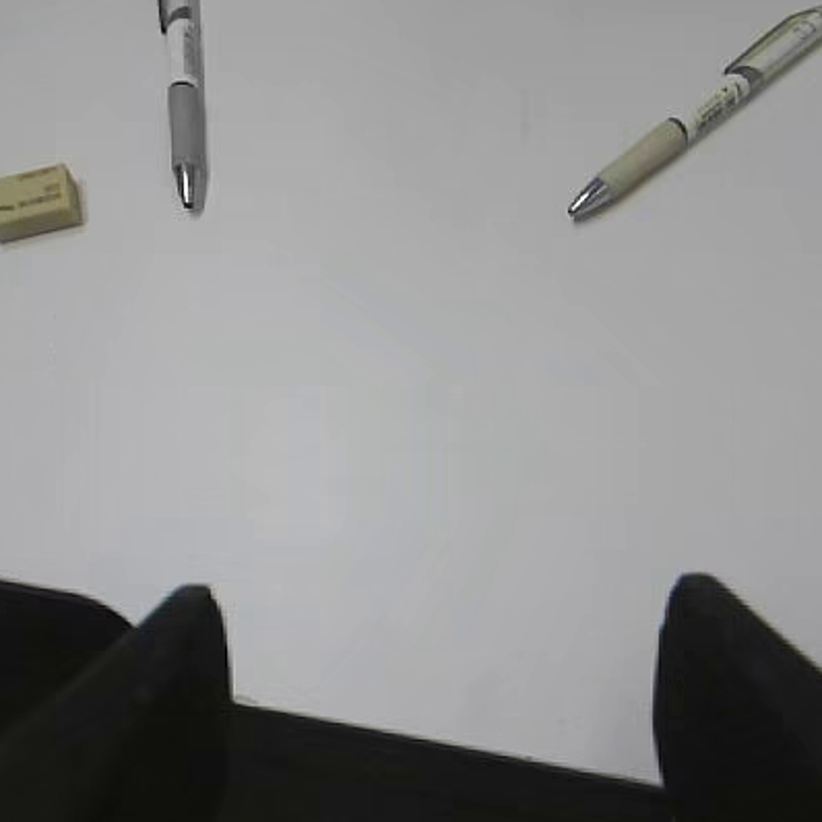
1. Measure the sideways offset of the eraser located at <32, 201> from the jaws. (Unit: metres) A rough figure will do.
left by 0.15 metres
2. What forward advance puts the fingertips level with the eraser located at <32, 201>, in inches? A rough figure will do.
about 11 inches
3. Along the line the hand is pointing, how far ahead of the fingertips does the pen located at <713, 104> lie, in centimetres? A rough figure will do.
about 30 centimetres
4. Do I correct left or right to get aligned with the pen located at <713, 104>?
right
